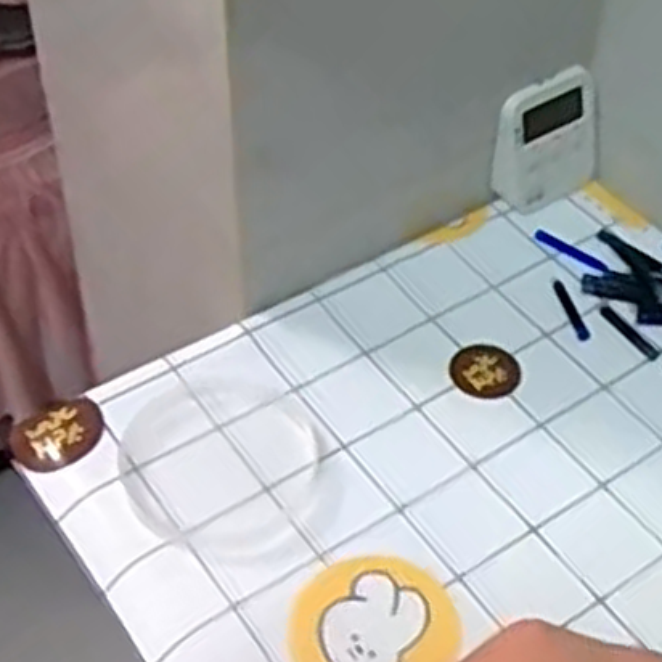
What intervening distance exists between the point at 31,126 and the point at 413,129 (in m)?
0.549

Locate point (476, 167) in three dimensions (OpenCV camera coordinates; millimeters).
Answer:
(94, -105, 720)

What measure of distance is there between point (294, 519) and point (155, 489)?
75 mm

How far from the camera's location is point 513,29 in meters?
0.710

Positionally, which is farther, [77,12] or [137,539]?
[77,12]

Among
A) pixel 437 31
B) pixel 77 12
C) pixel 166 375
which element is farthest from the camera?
pixel 77 12

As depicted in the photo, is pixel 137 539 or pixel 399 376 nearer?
pixel 137 539

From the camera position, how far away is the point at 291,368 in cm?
63.0

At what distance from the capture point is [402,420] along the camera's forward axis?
0.613 m

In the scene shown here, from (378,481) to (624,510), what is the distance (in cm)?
12.8

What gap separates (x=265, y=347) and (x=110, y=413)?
0.094 meters

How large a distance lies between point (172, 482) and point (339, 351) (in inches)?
4.93

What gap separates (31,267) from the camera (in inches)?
45.58

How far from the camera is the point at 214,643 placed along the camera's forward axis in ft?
1.718

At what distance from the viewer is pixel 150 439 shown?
1.958 feet

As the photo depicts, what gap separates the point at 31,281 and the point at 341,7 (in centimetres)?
61.2

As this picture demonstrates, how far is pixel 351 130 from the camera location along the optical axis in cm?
73.4

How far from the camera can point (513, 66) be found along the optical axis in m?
0.725

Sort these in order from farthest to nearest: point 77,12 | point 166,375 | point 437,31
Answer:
point 77,12
point 437,31
point 166,375

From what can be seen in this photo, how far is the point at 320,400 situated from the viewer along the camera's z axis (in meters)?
0.618

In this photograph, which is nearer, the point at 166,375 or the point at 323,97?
the point at 166,375

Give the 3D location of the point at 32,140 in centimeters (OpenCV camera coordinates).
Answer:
(-30.1, -19.2, 114.2)

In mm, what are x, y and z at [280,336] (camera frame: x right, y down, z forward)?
(-29, 3, 648)
